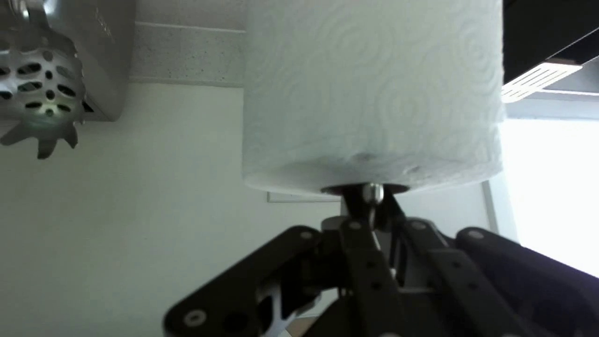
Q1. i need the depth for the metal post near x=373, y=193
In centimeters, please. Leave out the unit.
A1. 14.6

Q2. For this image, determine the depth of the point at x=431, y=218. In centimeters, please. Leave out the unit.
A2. 63.3

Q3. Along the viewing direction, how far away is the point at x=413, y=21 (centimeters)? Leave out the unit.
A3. 11.0

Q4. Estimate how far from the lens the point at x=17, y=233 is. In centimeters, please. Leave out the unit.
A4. 49.6

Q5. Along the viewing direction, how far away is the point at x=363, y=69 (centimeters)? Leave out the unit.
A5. 10.9

